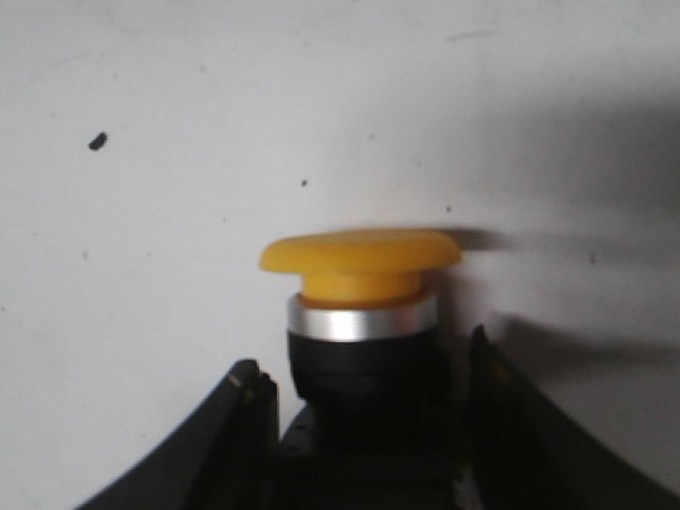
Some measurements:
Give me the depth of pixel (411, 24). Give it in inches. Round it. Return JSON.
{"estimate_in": 5}
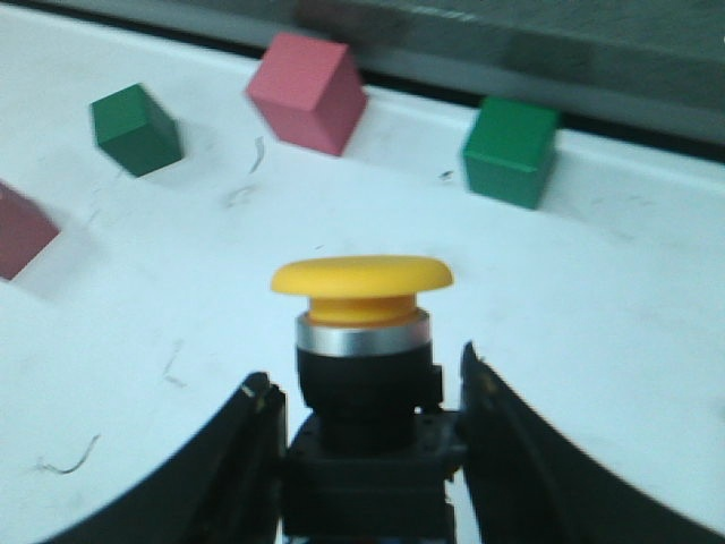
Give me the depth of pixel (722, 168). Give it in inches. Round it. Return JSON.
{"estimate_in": 14}
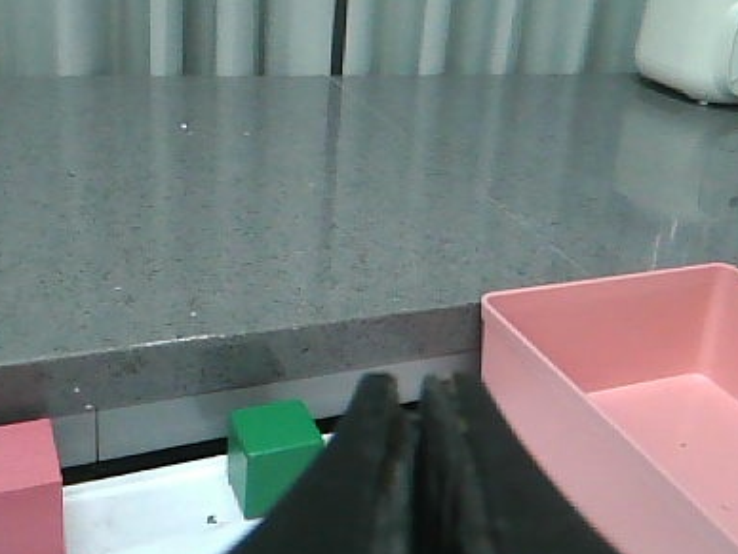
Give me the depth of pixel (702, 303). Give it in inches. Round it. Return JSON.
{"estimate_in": 29}
